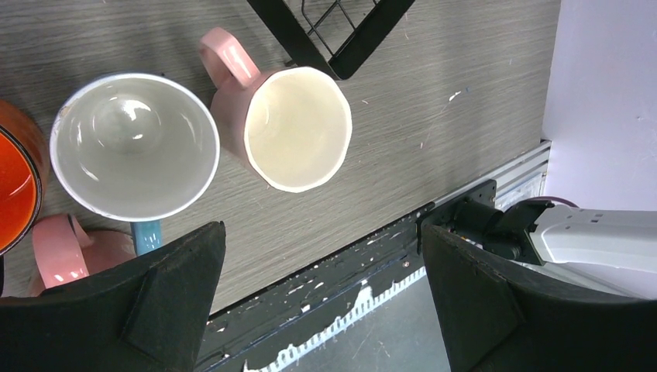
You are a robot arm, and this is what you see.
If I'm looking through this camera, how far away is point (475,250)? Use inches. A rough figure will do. 4 in
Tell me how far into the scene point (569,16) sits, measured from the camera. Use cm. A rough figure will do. 58 cm
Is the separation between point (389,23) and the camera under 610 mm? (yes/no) Yes
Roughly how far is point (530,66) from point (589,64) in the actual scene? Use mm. 116 mm
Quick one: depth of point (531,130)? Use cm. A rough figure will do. 64 cm
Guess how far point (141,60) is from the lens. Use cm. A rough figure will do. 25 cm
